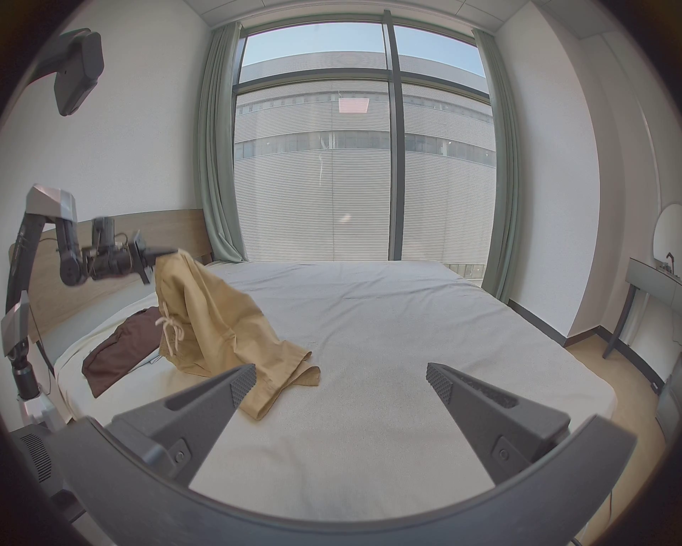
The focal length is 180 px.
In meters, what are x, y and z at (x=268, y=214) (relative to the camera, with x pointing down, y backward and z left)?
(-0.510, -1.509, 0.637)

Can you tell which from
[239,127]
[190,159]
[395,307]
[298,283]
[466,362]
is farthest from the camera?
[239,127]

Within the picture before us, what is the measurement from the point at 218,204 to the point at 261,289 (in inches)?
36.22

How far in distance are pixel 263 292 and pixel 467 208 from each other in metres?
1.698

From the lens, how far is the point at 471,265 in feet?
4.889

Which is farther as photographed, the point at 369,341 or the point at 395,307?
the point at 395,307

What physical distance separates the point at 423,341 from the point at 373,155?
1.454 m

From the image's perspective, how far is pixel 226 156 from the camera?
1.159 m

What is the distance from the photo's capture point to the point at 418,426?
0.874 feet

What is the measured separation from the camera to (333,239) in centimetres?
156.7

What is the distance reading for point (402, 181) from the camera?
1288 mm

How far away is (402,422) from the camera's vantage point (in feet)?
0.921

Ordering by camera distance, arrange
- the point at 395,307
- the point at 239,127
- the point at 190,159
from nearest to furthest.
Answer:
the point at 395,307 → the point at 190,159 → the point at 239,127

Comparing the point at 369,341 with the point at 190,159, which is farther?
the point at 190,159

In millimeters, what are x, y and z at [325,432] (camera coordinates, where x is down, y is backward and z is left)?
(290, -270, 27)

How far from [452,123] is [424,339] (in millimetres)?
1778

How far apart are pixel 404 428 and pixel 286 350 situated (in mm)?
322

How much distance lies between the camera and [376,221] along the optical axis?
151.9cm

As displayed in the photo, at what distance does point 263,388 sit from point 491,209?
2010 millimetres

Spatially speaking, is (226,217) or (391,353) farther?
(226,217)

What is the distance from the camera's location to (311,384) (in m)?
0.379

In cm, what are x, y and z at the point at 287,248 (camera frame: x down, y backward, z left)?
(-22.1, -159.1, 47.5)

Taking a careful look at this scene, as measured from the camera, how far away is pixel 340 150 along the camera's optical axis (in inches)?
53.23
